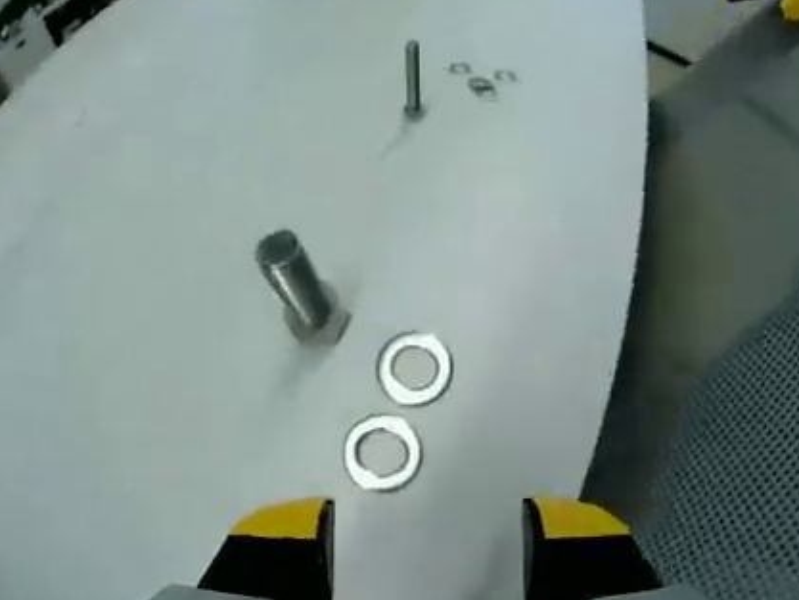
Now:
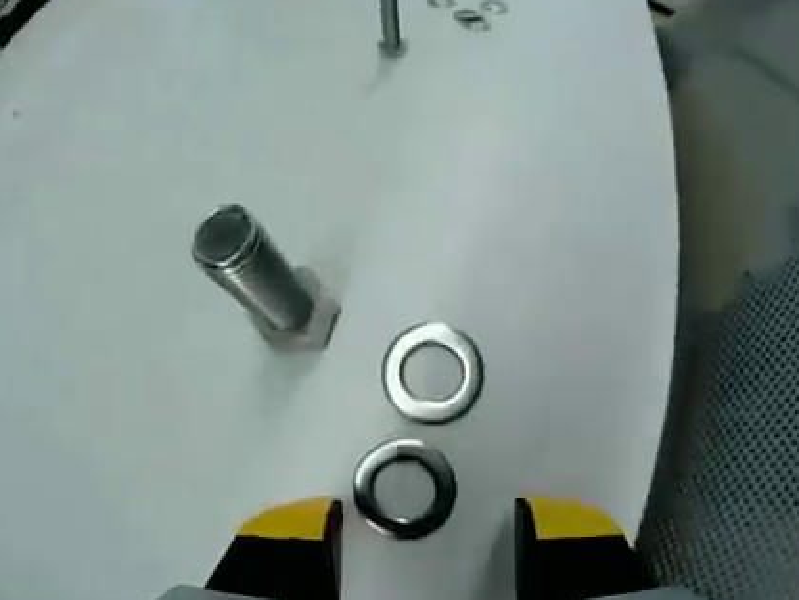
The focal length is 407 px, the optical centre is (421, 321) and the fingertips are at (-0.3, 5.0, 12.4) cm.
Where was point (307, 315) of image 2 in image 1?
[325, 317]
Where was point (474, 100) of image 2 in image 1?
[476, 162]
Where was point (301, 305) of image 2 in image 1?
[322, 309]
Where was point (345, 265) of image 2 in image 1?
[358, 283]
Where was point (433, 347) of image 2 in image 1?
[418, 350]
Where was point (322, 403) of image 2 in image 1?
[329, 386]
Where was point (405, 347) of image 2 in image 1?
[396, 348]
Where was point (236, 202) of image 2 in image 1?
[286, 227]
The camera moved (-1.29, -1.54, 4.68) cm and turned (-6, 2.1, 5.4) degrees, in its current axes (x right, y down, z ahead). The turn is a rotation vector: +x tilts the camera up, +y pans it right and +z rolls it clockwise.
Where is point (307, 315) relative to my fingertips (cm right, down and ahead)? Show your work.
Match in image 1: (325, 317)
Lens distortion: small
Corrected for the turn = (325, 317) rotated by (6, -2.1, -5.4) degrees = (307, 284)
Disparity in y = 284 - 315 = -31 px
Pixels from centre = 284 - 321 = -37 px
Depth = (focal length * move down - pixels from centre * move ahead) / disparity = (407 * (-1.54) - (-37) * 4.68) / (-31) = (-626.78 - (-173.16)) / (-31) = -453.62 / (-31) = 14.6 cm
Right of the camera = (x - centre x) * depth / focal length = (307 - 421) * 14.6 / 407 = -4.1 cm
Down from the camera = (y - centre y) * depth / focal length = (315 - 321) * 14.6 / 407 = -0.2 cm
Offset = (right, down, depth) - fingertips = (-4.1, -0.2, 14.6) - (-0.3, 5.0, 12.4) = (-3.8, -5.2, 2.2) cm
Between the fingers? no
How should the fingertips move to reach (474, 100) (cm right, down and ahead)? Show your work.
Match in image 1: (476, 162)
Lens distortion: too large to triangulate
Depth ~ 19.2 cm
Right of the camera ~ 2.8 cm
Down from the camera ~ -11.7 cm
Offset = (right, down, depth) - fingertips = (2.8, -11.7, 19.2) - (-0.3, 5.0, 12.4) = (3.1, -16.7, 6.8) cm
Between the fingers? no
